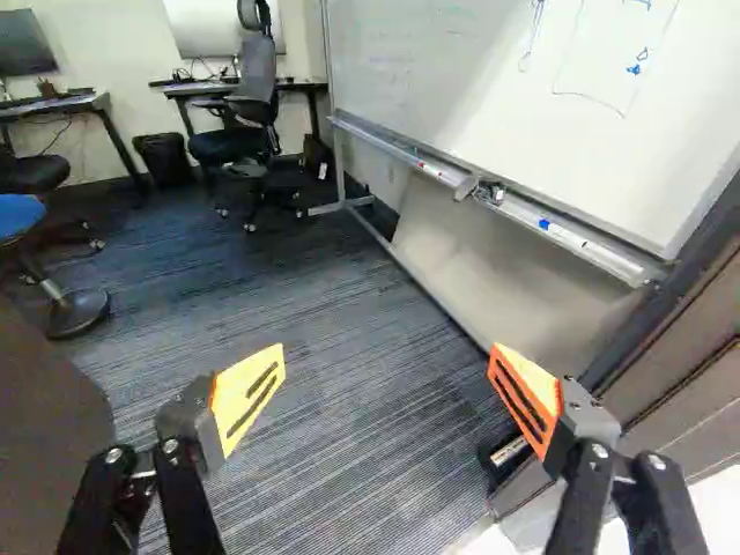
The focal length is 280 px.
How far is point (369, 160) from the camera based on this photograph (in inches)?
82.15

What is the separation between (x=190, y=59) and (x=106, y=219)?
1435mm

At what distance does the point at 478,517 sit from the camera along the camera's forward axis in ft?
2.56

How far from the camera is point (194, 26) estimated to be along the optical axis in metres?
2.00

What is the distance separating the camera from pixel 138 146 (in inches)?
88.42

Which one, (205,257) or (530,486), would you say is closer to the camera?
(530,486)

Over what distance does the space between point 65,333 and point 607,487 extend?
5.820 feet

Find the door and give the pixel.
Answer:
(41, 439)

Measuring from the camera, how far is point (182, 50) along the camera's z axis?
6.746 ft

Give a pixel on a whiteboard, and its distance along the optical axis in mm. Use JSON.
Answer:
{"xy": [463, 81], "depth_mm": 804}

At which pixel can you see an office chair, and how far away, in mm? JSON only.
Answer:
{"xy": [244, 116], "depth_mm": 1753}

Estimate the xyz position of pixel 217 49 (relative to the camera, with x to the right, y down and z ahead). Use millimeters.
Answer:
(-1287, -1908, 2142)

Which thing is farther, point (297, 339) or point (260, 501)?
point (297, 339)

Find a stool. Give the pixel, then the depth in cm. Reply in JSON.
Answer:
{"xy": [75, 313], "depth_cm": 120.3}

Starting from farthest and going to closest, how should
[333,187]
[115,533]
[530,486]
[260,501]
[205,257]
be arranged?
[333,187] → [205,257] → [260,501] → [530,486] → [115,533]

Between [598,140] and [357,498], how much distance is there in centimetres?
109.9

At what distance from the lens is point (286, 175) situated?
257.5 centimetres

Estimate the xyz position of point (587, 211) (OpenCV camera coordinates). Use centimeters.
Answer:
(48.0, -17.8, 62.6)

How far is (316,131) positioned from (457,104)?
240.8 centimetres

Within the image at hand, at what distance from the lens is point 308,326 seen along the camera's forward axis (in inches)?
50.80

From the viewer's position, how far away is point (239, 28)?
2.12 metres
